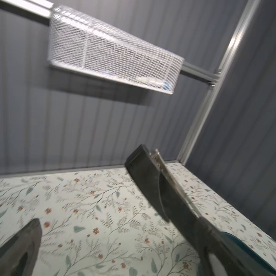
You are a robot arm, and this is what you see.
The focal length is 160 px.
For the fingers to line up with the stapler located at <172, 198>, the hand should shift 2 inches to the right.
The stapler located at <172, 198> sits 5 inches from the camera.
